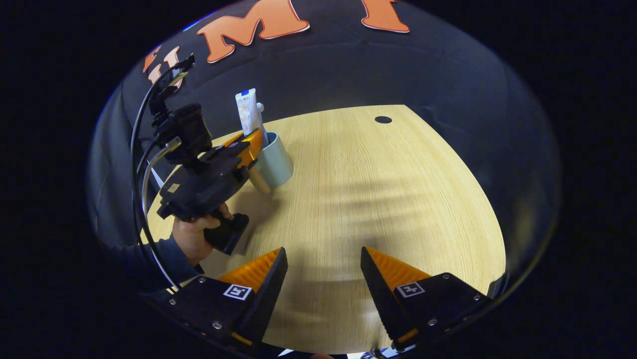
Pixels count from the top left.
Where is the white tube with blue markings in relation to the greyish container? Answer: The white tube is standing partly in the greyish container.
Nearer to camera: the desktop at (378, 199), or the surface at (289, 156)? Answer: desktop at (378, 199)
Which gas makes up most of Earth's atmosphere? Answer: Nitrogen
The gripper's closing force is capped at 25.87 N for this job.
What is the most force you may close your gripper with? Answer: 25.87 N
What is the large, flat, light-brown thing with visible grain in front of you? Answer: It is a table or desk top.
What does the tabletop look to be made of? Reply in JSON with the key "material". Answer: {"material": "wood or wood laminate"}
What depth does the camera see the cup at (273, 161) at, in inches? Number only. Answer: 10.9
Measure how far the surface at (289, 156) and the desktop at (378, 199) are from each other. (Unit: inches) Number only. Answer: 9.3
